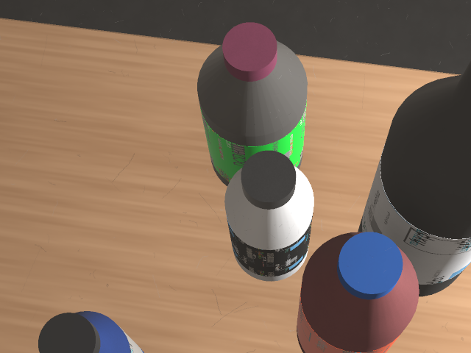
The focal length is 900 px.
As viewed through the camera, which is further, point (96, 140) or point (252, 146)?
point (96, 140)

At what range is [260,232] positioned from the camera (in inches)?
20.24

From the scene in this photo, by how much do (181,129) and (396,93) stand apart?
6.27 inches

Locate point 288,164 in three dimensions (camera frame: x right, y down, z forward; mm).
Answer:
(29, -7, 489)

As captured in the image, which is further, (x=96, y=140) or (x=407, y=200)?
(x=96, y=140)

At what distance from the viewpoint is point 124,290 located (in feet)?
2.025

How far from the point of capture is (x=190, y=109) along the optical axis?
0.660 meters

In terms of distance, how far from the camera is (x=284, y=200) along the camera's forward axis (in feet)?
1.599

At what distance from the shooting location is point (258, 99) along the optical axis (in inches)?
20.12

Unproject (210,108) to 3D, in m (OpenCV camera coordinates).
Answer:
(-0.015, -0.040, 0.529)

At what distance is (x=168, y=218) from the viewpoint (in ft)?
2.076

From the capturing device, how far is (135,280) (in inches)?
24.38

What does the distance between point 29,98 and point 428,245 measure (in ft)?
1.083

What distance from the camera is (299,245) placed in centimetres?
55.2

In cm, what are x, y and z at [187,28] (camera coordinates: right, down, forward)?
(-8.0, -24.5, 148.3)

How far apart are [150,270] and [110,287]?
3.0 centimetres

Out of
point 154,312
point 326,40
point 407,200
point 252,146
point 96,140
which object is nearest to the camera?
point 407,200

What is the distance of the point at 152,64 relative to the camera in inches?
26.50

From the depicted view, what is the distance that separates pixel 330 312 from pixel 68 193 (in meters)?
0.256

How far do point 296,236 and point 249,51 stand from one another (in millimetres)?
113

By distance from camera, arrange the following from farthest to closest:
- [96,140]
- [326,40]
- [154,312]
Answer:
1. [326,40]
2. [96,140]
3. [154,312]

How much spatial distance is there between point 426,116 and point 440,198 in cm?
4.1
